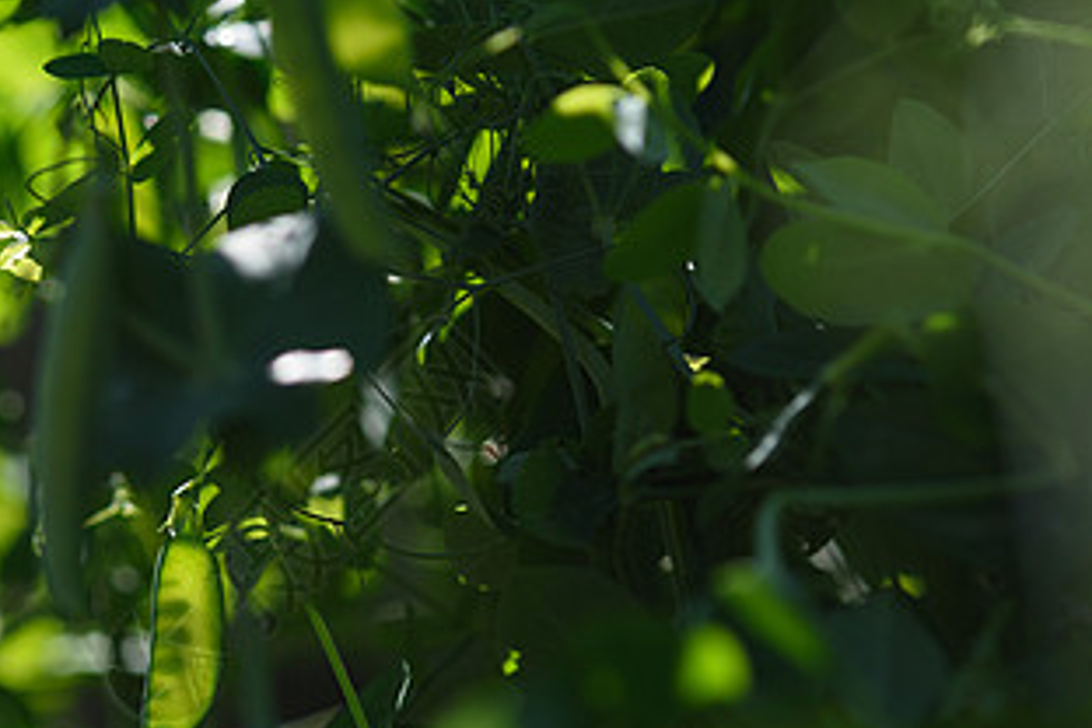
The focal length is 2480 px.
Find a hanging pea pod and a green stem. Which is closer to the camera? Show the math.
Hanging pea pod: at (71, 407), depth ≈ 47.6 cm
Green stem: at (358, 715), depth ≈ 62.2 cm
Depths: 47.6 < 62.2
Answer: hanging pea pod
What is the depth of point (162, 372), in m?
0.48
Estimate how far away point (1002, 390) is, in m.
0.52
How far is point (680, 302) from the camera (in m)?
0.61
